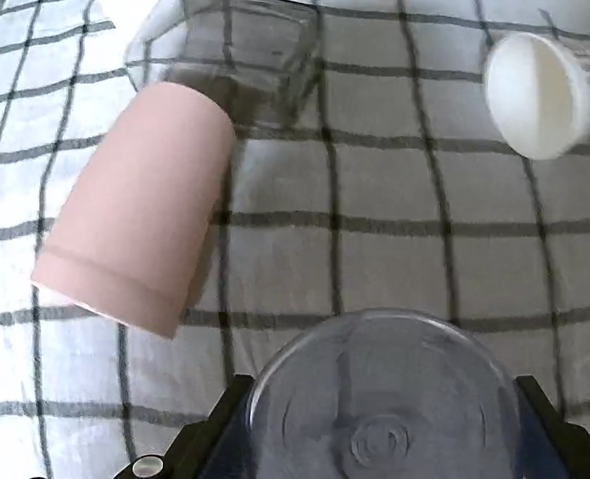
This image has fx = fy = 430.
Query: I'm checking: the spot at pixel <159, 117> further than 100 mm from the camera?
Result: yes
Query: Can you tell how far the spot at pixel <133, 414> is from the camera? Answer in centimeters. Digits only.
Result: 20.3
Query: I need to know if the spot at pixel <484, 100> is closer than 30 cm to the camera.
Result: yes
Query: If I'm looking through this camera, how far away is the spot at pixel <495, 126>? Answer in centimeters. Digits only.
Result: 23.9
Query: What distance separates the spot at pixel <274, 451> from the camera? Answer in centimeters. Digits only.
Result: 9.5
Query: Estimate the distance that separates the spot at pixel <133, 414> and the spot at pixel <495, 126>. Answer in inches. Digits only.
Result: 10.4
